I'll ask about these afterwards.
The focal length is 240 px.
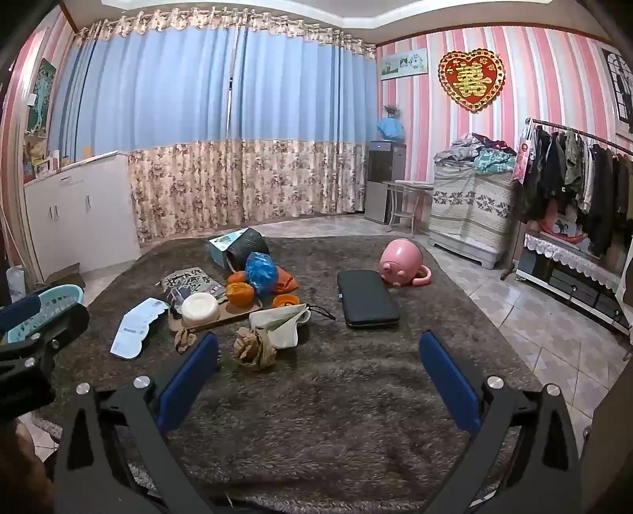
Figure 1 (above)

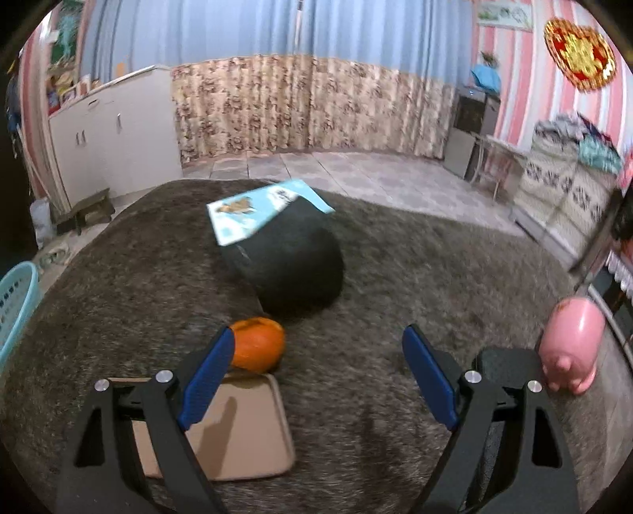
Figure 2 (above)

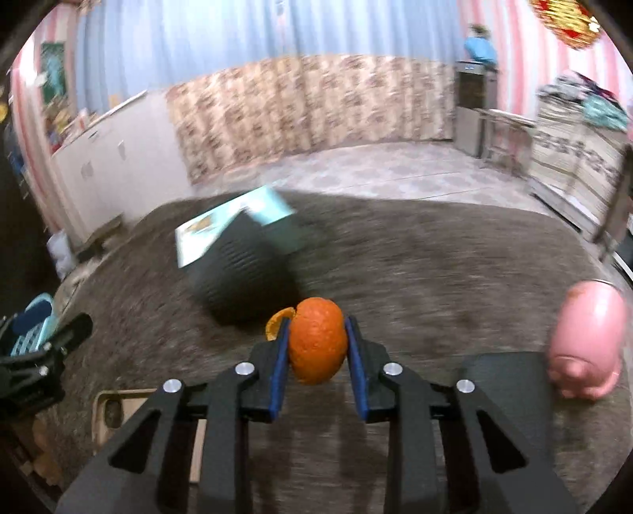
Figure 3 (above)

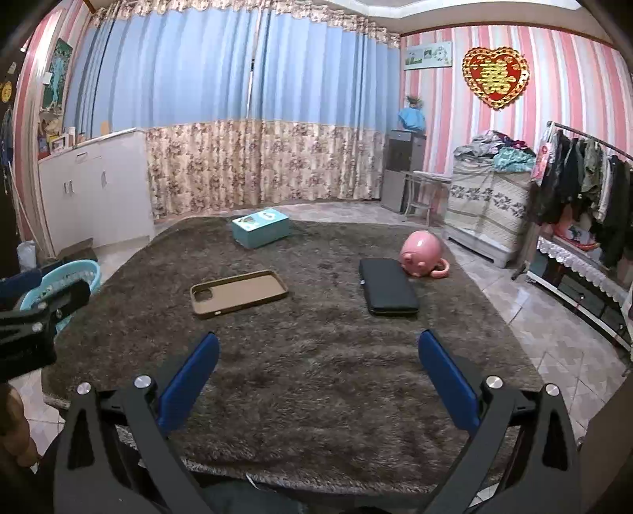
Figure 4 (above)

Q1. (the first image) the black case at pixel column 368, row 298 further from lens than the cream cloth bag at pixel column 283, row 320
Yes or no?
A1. yes

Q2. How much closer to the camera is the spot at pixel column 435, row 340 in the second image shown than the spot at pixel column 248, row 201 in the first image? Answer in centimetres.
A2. 228.3 cm

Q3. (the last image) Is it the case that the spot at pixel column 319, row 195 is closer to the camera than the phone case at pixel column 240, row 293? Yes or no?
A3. no

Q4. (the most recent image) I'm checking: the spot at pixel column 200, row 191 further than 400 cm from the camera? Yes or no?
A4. no

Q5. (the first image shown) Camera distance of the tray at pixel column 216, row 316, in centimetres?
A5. around 32.8 cm

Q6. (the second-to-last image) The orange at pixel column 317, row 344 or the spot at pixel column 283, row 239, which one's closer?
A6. the orange at pixel column 317, row 344

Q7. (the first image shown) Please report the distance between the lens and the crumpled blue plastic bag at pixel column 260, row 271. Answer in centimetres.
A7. around 38.6 cm

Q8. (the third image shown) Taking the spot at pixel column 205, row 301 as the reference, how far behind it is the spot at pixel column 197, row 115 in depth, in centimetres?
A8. around 146.7 cm

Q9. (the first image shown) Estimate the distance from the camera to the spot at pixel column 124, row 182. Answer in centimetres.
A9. around 132.6 cm

